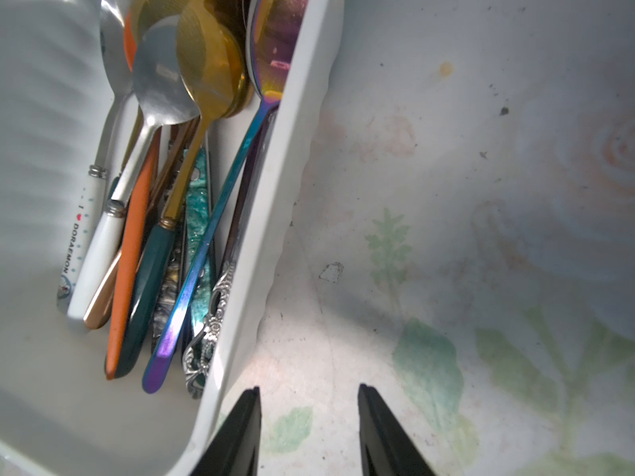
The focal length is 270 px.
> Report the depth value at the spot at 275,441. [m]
0.147
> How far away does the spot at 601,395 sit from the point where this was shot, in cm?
12.5
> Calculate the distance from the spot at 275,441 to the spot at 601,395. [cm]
15.6
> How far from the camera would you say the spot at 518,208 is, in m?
0.129
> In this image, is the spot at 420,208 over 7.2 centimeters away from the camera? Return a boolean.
True
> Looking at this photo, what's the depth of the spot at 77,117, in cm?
15.0
